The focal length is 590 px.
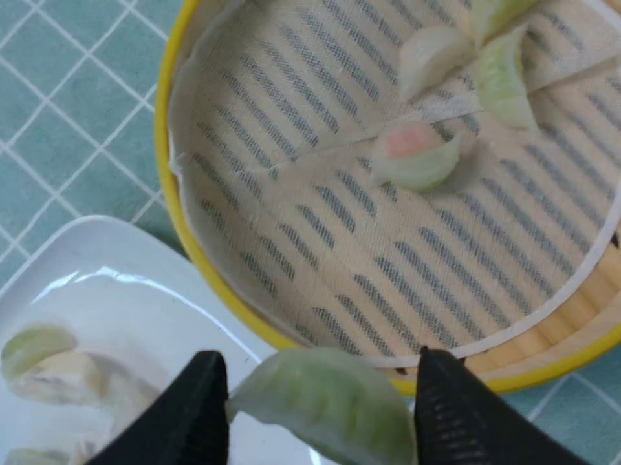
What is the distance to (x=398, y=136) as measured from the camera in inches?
11.64

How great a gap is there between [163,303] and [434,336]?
0.153 meters

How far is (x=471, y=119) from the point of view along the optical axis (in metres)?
0.309

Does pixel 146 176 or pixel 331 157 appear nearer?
pixel 331 157

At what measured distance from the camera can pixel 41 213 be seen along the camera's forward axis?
1.172 ft

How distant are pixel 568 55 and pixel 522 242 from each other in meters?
0.097

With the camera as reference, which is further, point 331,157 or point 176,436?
point 331,157

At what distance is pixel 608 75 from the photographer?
304mm

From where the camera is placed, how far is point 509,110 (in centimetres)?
30.2

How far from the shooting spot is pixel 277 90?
1.047ft

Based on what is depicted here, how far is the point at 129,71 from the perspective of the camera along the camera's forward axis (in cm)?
36.6

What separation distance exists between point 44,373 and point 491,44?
293 mm

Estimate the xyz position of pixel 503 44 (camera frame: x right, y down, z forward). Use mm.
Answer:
(97, -95, 301)

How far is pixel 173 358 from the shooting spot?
0.332 meters

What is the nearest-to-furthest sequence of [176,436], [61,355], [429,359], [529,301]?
[176,436]
[429,359]
[529,301]
[61,355]

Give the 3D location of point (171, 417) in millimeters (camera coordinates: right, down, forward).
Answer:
(-21, 28, 88)

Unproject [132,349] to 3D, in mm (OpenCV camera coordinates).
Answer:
(-102, 67, 335)

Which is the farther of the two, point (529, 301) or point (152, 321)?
point (152, 321)

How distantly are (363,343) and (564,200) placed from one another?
0.408ft

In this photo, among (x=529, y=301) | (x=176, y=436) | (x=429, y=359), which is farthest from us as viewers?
(x=529, y=301)

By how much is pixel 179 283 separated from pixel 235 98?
10.8 centimetres

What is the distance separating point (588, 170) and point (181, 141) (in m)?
0.205

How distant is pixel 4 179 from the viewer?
1.191ft
